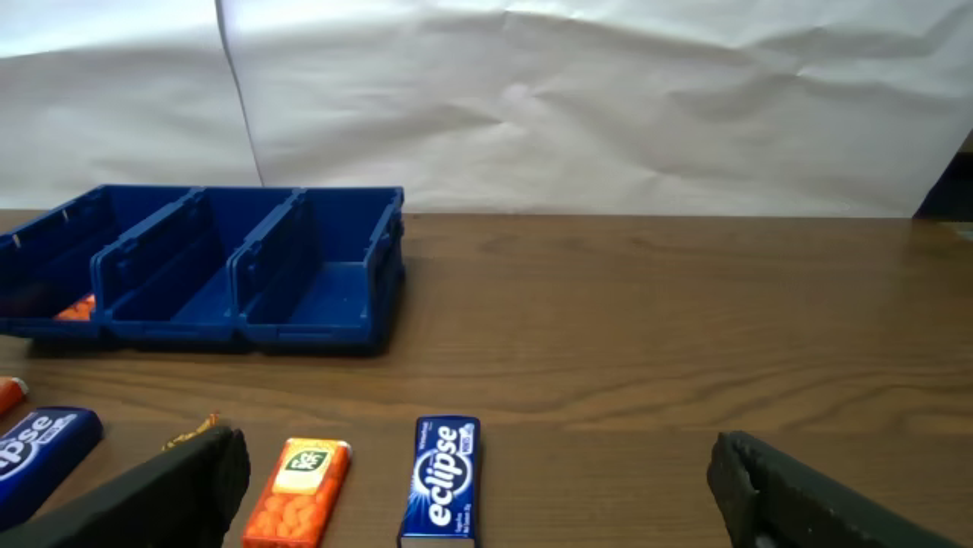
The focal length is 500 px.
A crop window starts centred on the image; to move it farther from the orange box at [298, 497], should it slide right or left? Answer: Right
Would nudging the camera leftward bring the orange box at [298, 497] closer to the middle of the view? Answer: Yes
